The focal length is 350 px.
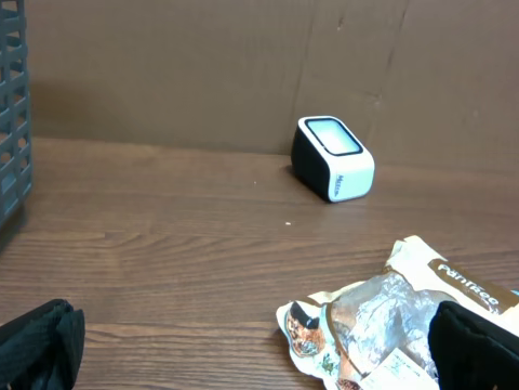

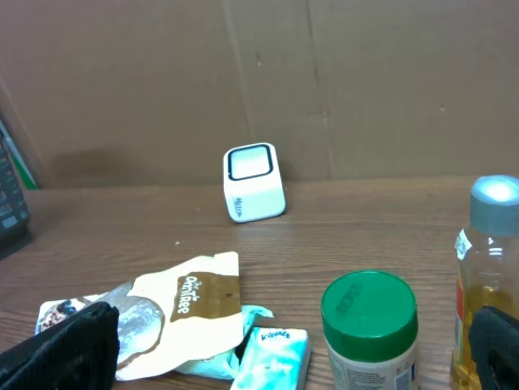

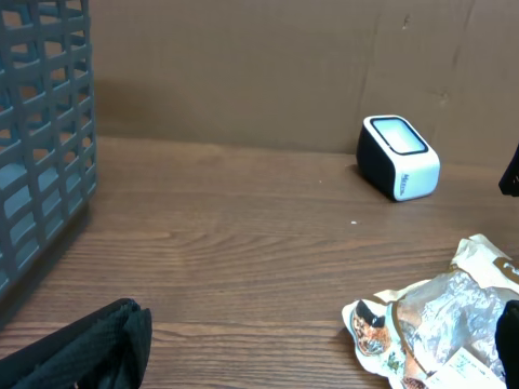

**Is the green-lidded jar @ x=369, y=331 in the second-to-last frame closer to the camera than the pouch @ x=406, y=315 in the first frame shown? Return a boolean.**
true

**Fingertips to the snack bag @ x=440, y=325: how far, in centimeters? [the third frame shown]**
21.9

